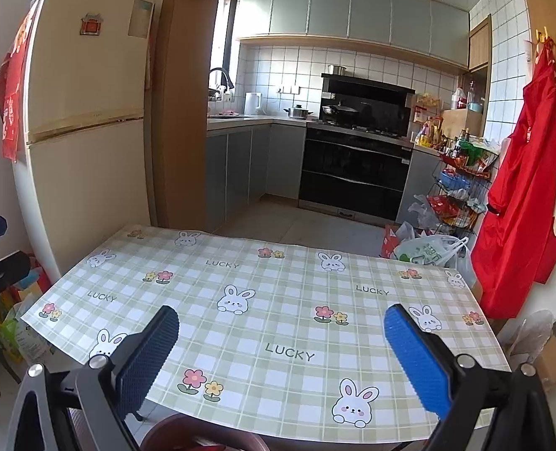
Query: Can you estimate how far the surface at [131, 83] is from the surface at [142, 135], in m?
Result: 0.215 m
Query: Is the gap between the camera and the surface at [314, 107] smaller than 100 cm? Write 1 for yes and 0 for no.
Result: 0
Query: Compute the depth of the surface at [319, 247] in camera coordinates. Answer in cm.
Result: 178.4 cm
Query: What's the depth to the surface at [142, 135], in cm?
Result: 84.5 cm
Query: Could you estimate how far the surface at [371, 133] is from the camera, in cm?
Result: 189.6 cm
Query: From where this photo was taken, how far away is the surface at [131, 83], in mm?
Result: 702 mm
